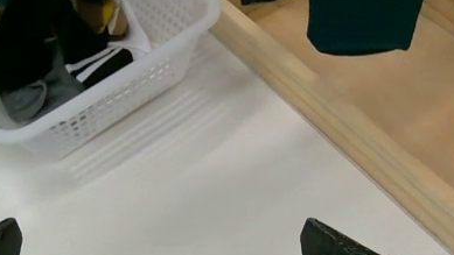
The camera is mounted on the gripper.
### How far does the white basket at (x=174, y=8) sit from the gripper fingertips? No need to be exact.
About 16 inches

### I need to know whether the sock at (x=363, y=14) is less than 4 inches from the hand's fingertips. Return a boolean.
False

